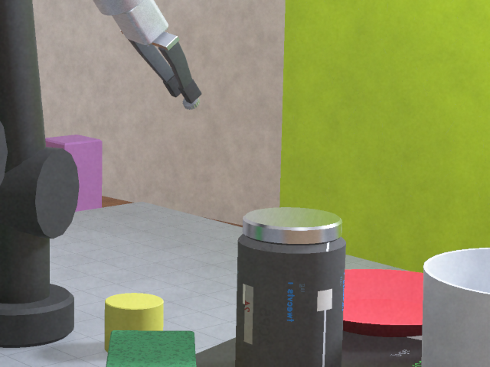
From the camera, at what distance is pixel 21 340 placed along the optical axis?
1224mm

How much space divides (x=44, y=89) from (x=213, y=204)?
0.952 metres

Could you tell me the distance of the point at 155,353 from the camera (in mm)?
1108

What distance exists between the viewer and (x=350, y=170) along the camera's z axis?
6.393 feet

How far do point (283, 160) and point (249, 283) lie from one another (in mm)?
924

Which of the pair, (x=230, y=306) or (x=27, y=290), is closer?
(x=27, y=290)

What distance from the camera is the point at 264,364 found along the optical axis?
3.708 ft

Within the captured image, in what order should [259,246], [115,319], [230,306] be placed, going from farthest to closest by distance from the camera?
[230,306]
[115,319]
[259,246]

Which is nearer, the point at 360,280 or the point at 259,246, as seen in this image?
the point at 259,246

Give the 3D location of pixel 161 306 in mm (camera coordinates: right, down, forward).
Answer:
(-73, 107, 1216)

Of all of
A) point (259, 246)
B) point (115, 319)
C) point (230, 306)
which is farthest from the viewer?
point (230, 306)

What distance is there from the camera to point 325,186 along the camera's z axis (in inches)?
78.25

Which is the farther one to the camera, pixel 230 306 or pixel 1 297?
pixel 230 306

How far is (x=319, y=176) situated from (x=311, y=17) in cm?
22.5

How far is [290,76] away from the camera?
2015mm

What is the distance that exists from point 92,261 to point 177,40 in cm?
26.1

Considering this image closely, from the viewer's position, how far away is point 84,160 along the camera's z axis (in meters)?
3.233

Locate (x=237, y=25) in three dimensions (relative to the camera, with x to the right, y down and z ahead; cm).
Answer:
(-2.5, -53.7, 474.4)

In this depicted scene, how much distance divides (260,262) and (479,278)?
22.4 centimetres

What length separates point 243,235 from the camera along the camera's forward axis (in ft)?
3.771

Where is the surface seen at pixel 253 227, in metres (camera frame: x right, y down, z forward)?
(0.007, 0.035, 1.123)

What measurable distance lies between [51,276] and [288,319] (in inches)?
16.82

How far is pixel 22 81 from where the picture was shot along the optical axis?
46.97 inches
